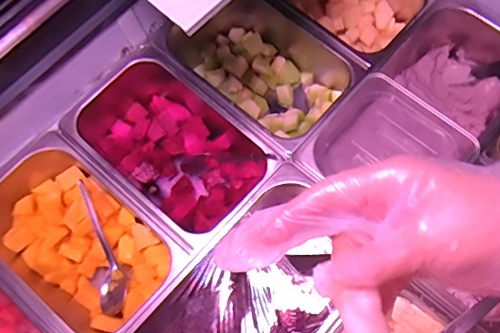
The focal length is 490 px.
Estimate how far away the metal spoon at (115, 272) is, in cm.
63.3
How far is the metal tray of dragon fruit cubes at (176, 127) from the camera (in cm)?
67.3
